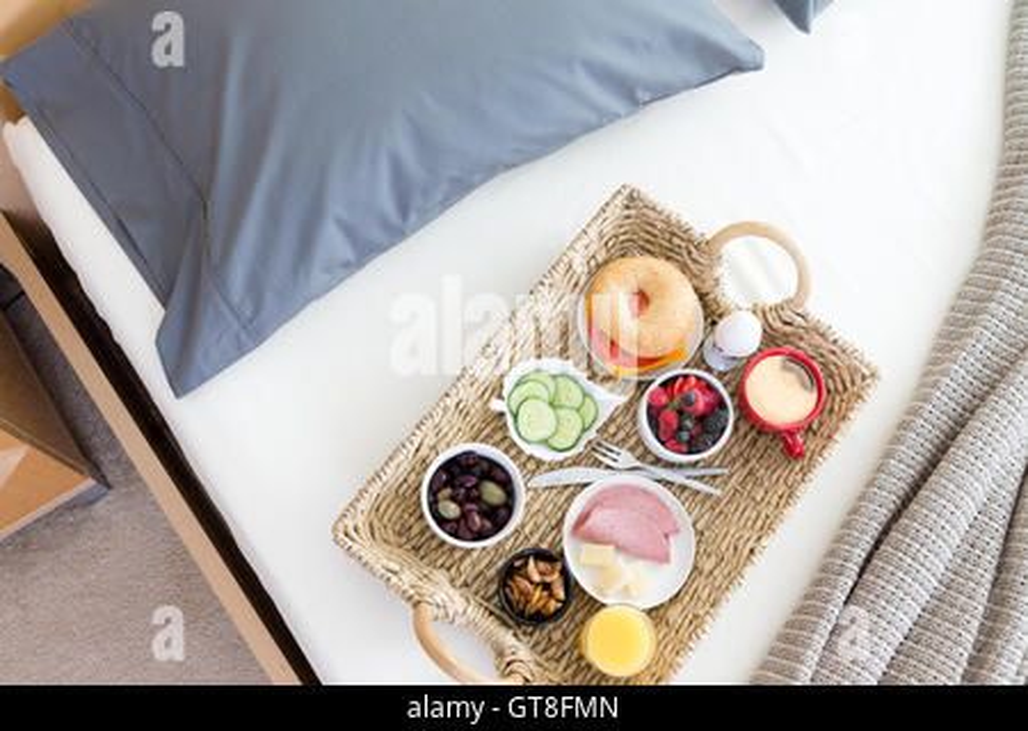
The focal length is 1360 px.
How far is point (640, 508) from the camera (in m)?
1.346
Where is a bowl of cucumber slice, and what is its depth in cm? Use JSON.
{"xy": [553, 407], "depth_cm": 136.4}
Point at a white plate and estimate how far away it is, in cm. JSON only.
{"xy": [656, 572], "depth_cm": 133.4}
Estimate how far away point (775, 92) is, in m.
1.491
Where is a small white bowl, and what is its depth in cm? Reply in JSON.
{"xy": [588, 387], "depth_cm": 137.5}
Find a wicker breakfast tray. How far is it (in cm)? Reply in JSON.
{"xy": [713, 521], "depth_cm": 136.3}
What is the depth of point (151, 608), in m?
1.670
